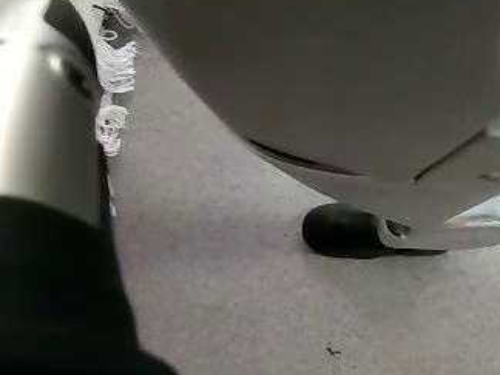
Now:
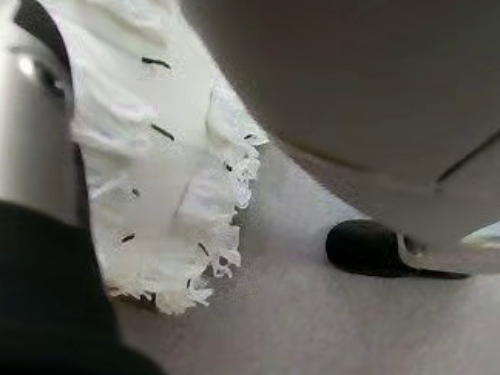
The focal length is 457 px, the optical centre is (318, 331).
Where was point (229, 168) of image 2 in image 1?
hidden
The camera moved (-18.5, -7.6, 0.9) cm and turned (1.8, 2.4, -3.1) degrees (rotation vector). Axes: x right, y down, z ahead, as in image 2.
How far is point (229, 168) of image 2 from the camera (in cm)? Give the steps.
Match in image 1: hidden, so can't triangulate
Estimated depth ≈ 45.2 cm
